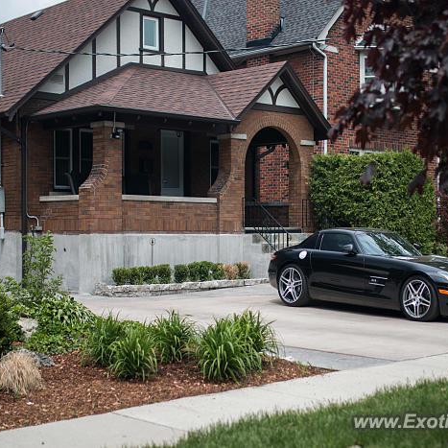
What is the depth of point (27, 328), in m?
9.352
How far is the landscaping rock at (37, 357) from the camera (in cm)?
807.8
